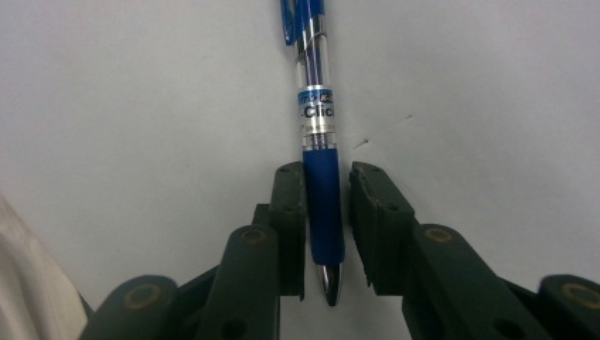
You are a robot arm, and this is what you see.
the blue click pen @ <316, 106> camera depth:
4 inches
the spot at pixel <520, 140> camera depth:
4 inches
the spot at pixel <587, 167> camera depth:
4 inches
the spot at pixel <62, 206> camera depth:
5 inches
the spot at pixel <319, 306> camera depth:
5 inches
